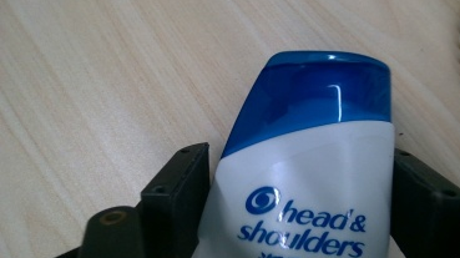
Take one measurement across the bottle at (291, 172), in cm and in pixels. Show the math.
Actual size ~ 4.8 cm
Opposite edges: (218, 169), (391, 177)
Size in the image = sqrt((391 - 218)**2 + (177 - 169)**2) = 173 px
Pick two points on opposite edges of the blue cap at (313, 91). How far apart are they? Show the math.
Actual size ~ 4.5 cm
Opposite edges: (243, 106), (390, 75)
Size in the image = sqrt((390 - 243)**2 + (106 - 75)**2) = 150 px
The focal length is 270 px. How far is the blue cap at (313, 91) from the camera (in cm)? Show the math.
Depth = focal length * actual size / size in the image = 270 * 4.5 / 150 = 8.1 cm
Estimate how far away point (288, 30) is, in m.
0.120
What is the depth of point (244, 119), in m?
0.081
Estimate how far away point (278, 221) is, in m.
0.069
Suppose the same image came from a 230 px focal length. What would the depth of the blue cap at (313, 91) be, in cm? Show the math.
Depth = focal length * actual size / size in the image = 230 * 4.5 / 150 = 6.9 cm
